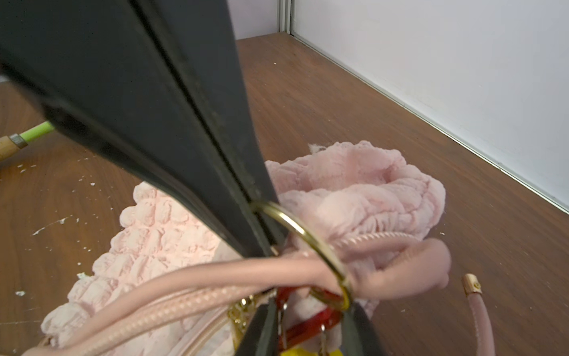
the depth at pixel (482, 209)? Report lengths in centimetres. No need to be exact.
40 centimetres.
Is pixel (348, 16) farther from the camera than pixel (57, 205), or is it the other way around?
Pixel (348, 16).
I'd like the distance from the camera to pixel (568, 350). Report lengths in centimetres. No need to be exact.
27 centimetres.
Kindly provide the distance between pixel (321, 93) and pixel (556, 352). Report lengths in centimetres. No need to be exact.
52 centimetres.
